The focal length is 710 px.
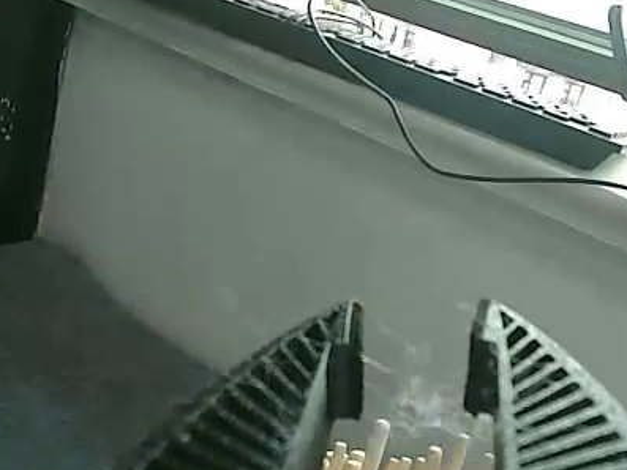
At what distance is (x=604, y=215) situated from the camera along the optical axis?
37.1cm

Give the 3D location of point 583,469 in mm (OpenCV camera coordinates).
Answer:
(33, 29, 86)

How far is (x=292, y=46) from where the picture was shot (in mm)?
483

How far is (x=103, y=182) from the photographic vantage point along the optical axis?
0.694m

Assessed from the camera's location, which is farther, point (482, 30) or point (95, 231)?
point (482, 30)

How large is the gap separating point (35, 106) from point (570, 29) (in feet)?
1.877

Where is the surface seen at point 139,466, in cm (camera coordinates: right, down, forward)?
(-2.0, 2.8, 9.2)

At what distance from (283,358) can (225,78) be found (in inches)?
18.83

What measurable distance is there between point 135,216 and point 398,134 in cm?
31.6

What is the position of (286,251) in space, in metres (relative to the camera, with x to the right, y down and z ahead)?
(-0.020, 0.013, 0.559)

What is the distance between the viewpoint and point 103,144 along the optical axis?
0.683 metres

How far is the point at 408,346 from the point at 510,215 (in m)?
0.129

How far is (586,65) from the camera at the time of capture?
2.463 ft

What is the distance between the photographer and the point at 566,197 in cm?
38.2

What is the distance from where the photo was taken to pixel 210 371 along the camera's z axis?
0.640 meters

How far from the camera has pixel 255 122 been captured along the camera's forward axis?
55.3cm

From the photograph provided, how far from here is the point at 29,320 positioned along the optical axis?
25.52 inches

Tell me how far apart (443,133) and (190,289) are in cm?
30.5

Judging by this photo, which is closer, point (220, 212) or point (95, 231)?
point (220, 212)

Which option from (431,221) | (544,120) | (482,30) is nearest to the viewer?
(544,120)

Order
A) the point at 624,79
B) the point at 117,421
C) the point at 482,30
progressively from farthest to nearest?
1. the point at 482,30
2. the point at 624,79
3. the point at 117,421

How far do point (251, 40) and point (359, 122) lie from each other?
0.351 ft
